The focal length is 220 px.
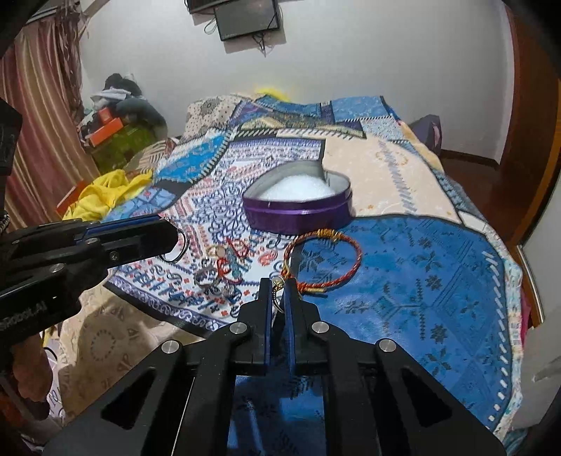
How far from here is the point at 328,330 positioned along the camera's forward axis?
75 millimetres

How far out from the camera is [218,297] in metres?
0.155

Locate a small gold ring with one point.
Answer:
[279,282]

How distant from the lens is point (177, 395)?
51 mm

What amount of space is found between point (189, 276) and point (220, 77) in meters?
1.576

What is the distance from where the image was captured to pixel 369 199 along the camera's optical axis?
211mm

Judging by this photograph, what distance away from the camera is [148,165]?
96.2cm

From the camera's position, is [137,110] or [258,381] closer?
[258,381]

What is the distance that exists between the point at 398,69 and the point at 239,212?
1.532 metres

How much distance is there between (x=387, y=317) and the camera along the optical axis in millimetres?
115

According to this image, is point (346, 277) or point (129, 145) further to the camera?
point (129, 145)

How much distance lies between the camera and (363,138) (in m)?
0.337

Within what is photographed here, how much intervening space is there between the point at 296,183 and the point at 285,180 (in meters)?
0.014

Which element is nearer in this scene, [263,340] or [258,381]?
[263,340]

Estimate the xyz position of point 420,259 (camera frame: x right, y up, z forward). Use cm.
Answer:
(11.1, -2.0, 13.5)

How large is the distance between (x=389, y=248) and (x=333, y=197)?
6.1 centimetres

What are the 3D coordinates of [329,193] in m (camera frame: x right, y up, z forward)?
(0.055, 0.038, 0.204)

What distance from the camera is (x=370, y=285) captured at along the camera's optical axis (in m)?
0.135
